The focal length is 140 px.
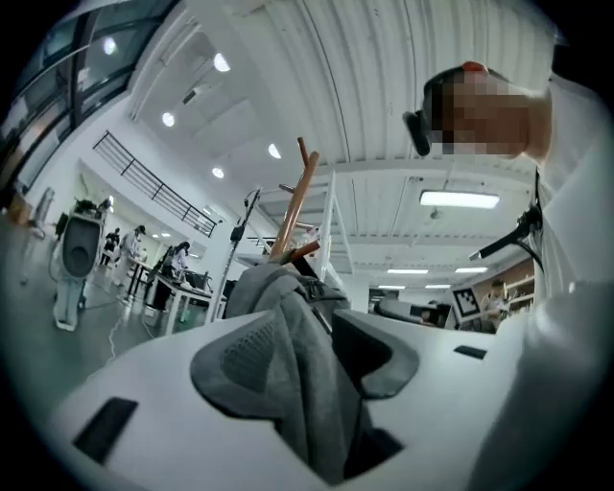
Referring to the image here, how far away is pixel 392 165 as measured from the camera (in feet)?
4.868

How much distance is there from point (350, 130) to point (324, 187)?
1.094m

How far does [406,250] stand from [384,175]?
2.973 metres

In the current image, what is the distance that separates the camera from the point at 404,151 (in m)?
1.390

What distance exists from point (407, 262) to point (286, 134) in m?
5.068

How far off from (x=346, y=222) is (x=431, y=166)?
6.286ft

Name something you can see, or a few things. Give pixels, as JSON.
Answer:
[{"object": "wooden coat rack", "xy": [297, 201]}]

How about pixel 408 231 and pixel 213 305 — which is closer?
pixel 213 305

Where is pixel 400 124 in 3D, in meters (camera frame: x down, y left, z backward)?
(-1.256, -0.980, -1.111)

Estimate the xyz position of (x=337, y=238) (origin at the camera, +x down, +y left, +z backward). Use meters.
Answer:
(-0.046, -0.286, -1.375)

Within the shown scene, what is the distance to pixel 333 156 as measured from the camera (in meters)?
1.714

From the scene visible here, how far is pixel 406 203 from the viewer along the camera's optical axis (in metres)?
2.162

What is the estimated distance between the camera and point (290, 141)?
155.6cm

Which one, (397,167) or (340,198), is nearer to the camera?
(397,167)

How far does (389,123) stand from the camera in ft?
3.741

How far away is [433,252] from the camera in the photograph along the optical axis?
3418mm

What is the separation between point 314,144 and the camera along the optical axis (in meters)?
1.581

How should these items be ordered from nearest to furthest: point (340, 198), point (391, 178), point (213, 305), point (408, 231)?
point (213, 305) < point (391, 178) < point (340, 198) < point (408, 231)
